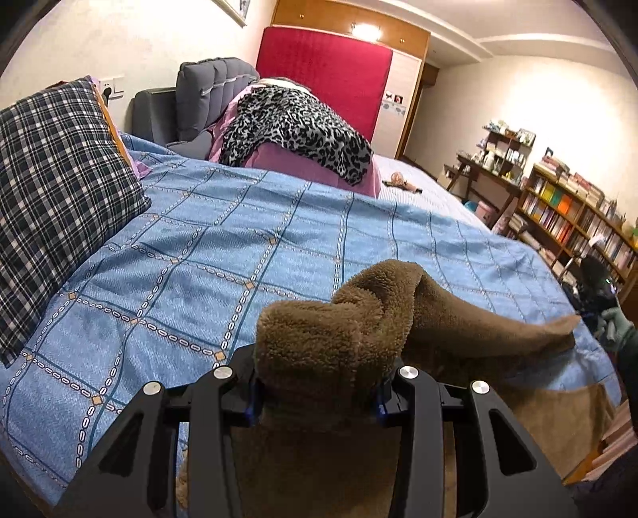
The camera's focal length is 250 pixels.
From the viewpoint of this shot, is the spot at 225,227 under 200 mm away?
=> nope
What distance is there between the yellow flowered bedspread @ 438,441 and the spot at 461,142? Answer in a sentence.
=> I can't find the yellow flowered bedspread in this picture.
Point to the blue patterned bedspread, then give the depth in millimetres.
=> 239,247, 415 mm
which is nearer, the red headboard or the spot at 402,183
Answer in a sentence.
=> That would be the spot at 402,183.
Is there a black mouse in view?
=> nope
